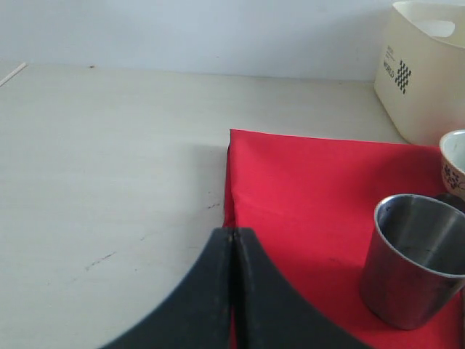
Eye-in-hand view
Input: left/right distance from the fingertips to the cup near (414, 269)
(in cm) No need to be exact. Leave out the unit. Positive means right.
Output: 12
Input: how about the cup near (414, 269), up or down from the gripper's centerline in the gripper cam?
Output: down
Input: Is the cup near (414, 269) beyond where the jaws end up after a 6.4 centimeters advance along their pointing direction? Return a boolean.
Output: true
